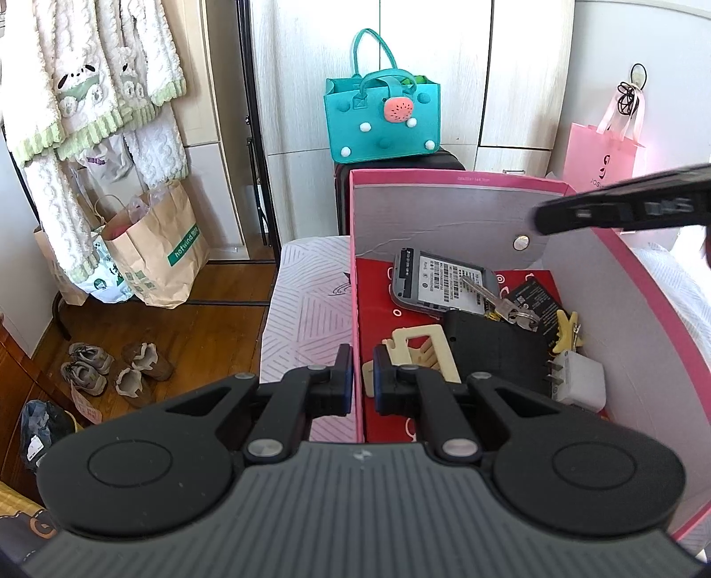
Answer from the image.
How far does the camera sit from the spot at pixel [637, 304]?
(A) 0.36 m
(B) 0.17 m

B

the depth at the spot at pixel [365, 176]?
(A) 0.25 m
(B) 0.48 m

A

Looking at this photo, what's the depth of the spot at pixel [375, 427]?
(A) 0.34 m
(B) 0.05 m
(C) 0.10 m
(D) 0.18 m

D

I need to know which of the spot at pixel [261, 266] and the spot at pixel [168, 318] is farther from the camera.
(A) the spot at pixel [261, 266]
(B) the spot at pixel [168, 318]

A

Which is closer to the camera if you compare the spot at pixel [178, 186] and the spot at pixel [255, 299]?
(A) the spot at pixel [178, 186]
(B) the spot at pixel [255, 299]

A

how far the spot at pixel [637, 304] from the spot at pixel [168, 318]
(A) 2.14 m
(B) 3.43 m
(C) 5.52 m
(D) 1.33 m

D

